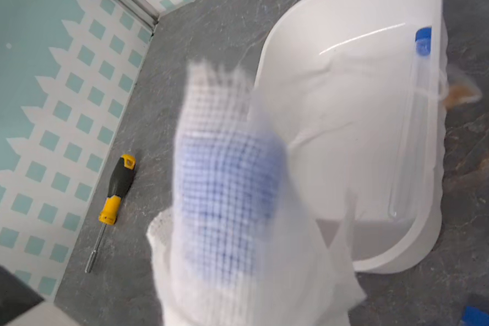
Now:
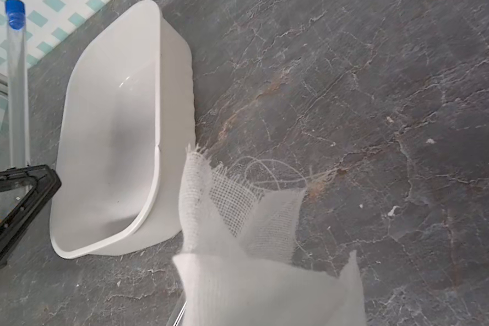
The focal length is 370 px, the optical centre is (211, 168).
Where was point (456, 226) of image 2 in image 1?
out of view
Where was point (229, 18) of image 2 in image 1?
out of view
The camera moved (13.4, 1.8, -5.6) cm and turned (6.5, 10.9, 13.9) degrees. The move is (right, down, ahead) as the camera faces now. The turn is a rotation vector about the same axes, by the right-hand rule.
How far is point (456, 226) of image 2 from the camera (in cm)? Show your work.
Match in image 1: out of view, so can't triangulate
Depth by eye ≈ 21.3 cm
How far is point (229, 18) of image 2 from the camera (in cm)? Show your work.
Match in image 1: out of view, so can't triangulate
Depth by eye ≈ 40.1 cm
